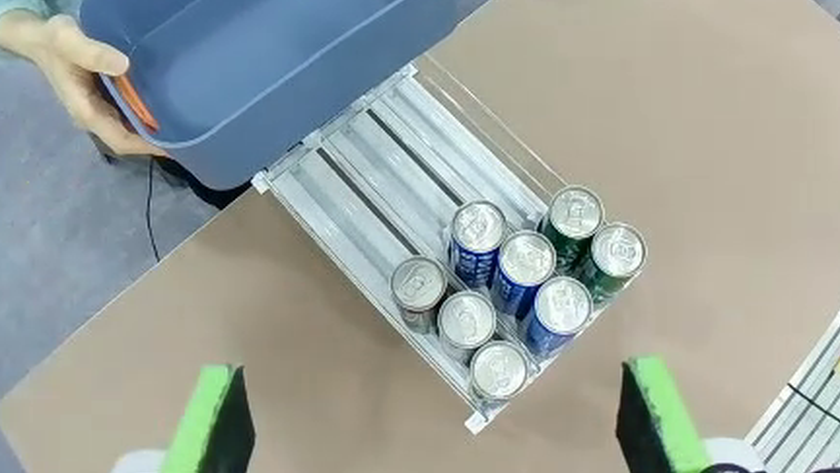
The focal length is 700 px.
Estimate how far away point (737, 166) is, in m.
0.809
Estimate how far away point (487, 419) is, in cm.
67.5
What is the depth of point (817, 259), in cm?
76.0
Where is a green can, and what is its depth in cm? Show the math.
Location: (613, 265)
Edge pixels: (592, 243), (630, 282)
Apparent size = √((630 − 592)² + (282 − 243)²) = 54 px
Real size ≈ 5.0 cm
Depth = focal length × real size ÷ apparent size = 700 × 5.0 ÷ 54 = 64.8 cm
